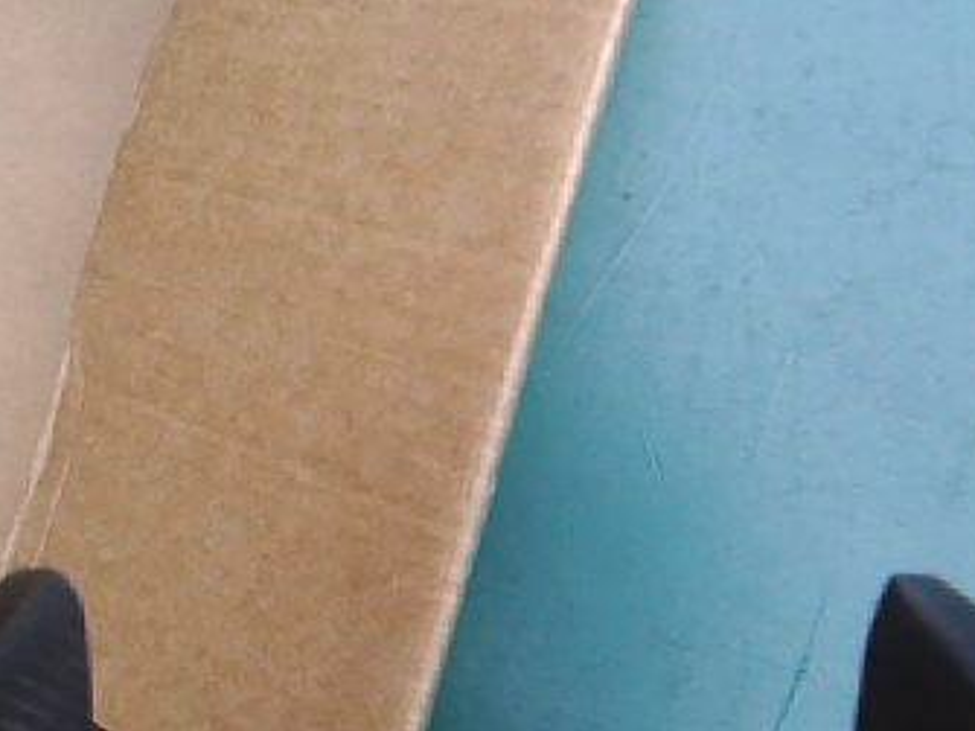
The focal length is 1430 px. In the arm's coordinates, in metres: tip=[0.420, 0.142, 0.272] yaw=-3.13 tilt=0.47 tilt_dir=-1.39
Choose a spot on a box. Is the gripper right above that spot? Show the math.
Box: at (71, 71)
Spot straight below the gripper: (526, 534)
Gap right in the image ≈ -0.103 m
Gap up in the image ≈ 0.099 m
Image right, in the arm's axes = (cos(yaw), sin(yaw)) = (cos(-3.13), sin(-3.13)) = (-1.000, -0.012)
Image up, in the arm's axes = (-sin(yaw), cos(yaw)) = (0.012, -1.000)
Move = gap right × image right + gap up × image up = -0.103 × (-1.000, -0.012) + 0.099 × (0.012, -1.000) = (0.104, -0.098) m
Goal = tip + move = (0.420, 0.142) + (0.104, -0.098) = (0.524, 0.044) m
Length of the move = √(0.104² + (-0.098)²) = 0.143 m
Lined up (within 0.02 m)? 0.143 ≥ 0.02, so no
